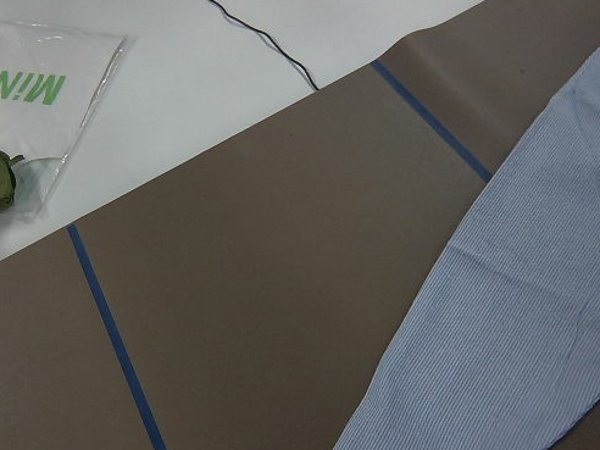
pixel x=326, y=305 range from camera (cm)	53.5
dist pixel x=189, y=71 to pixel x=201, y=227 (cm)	36.9
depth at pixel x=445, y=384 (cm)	48.3
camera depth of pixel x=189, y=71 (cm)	87.0
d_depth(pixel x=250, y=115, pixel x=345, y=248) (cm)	24.7
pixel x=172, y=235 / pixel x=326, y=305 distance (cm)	18.3
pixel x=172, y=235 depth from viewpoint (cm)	59.5
